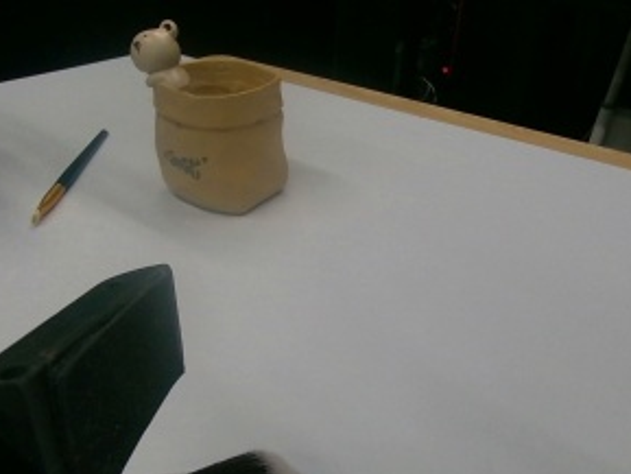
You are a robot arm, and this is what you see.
Prompt: From the viewpoint of someone looking back toward the camera, is the cup on their right or left?
Response: right

Prompt: Compared with the spot now at the image centre, does the cup slip out of the picture earlier or later when the camera turns right?
Response: earlier

